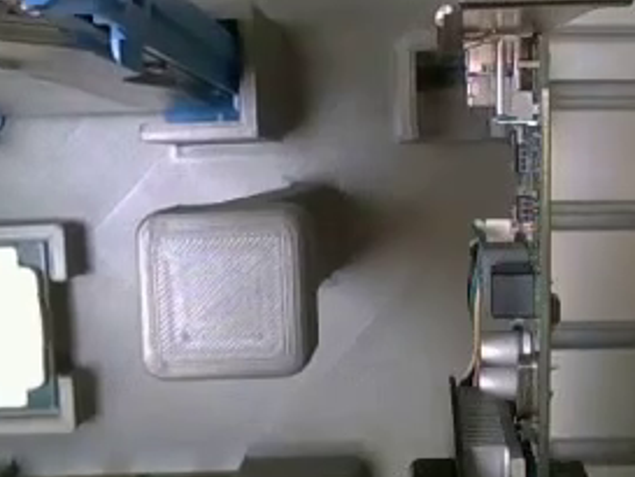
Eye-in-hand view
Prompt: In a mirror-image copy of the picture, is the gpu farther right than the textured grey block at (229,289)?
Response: no

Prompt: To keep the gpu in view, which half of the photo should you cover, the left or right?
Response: left

